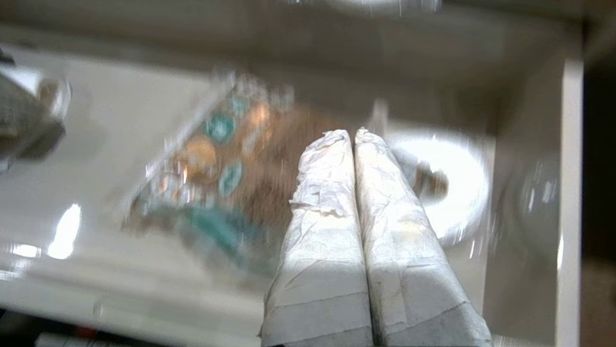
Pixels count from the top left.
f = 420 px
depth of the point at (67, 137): 48.8 centimetres.
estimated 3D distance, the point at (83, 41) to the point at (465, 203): 47.6 centimetres.
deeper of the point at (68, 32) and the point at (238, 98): The point at (68, 32).
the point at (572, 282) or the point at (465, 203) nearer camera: The point at (572, 282).
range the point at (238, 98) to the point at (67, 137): 22.3 centimetres.
